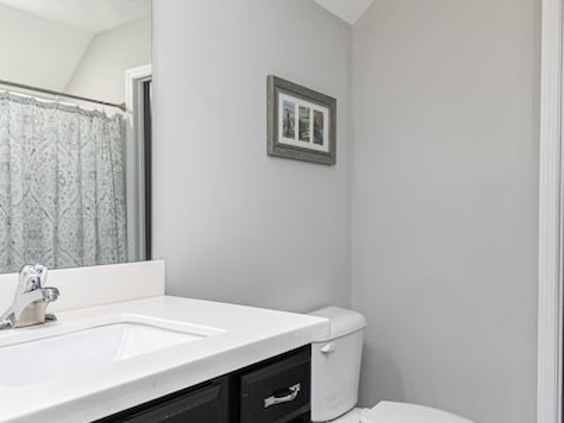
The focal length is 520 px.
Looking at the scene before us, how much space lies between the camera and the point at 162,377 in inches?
30.7

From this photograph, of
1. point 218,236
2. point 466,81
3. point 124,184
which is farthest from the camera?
point 466,81

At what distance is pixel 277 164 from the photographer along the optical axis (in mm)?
2012

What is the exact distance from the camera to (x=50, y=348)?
1.04 metres

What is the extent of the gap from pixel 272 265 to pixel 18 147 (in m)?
1.04

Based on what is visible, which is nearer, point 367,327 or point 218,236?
point 218,236

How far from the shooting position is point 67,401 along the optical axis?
0.65m

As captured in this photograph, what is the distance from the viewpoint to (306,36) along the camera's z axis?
218 centimetres

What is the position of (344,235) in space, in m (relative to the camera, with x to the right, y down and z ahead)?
(0.29, 0.11, 2.46)

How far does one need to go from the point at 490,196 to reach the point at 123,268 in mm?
1519

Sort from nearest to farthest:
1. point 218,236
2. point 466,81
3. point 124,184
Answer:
1. point 124,184
2. point 218,236
3. point 466,81

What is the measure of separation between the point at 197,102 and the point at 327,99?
2.61 ft

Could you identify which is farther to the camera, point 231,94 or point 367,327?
point 367,327

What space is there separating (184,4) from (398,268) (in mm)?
1455

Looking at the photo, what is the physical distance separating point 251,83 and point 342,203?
0.81 metres

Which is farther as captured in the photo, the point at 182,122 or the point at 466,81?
the point at 466,81

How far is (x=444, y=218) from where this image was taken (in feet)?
7.50

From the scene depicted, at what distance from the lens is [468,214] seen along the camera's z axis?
2234 millimetres

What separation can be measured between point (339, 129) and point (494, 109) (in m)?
0.65

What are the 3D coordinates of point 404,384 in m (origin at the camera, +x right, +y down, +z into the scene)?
(0.55, 0.78, 2.38)

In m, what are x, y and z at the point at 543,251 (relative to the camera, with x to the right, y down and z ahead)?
(0.99, 0.15, 2.05)

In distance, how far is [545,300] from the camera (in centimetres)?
204

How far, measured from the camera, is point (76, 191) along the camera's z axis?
1339 mm
